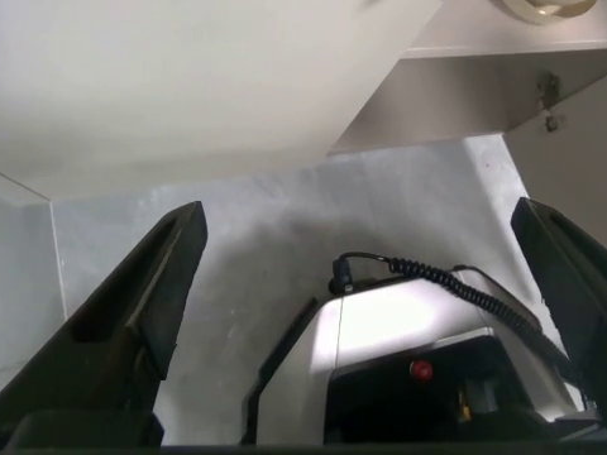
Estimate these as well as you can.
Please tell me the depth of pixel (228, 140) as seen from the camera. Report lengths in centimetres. That's 50.8 centimetres.
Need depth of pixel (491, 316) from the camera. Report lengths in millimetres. Close to 568 millimetres.
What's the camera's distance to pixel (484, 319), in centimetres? 56.7 centimetres.
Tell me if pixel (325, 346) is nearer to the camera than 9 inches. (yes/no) no
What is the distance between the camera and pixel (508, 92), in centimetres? Roughly 76.5 centimetres from the viewpoint.
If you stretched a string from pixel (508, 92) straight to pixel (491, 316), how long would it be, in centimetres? Roughly 45.2 centimetres in a straight line.
